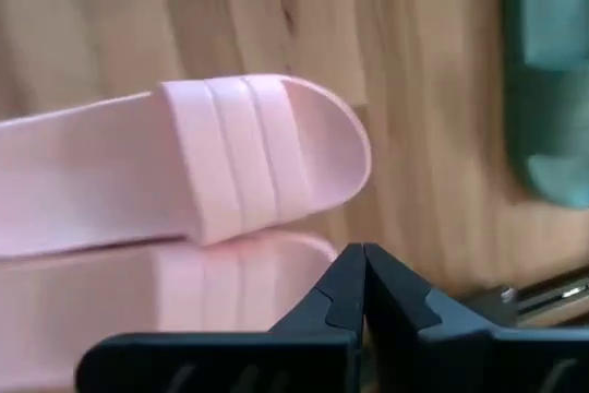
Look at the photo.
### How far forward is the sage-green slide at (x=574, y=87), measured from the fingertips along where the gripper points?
Approx. 18.9 cm.

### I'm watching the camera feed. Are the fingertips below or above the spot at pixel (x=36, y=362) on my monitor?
Above.

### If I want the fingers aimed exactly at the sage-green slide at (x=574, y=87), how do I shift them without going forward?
17.6 cm to the right, then 4.0 cm up.

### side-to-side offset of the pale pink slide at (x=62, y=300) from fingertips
17.9 cm to the left.

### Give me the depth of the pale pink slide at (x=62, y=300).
Approx. 21.8 cm.

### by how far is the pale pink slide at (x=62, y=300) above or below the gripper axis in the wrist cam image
8.1 cm down.

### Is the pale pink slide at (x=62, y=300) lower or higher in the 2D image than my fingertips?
Lower.

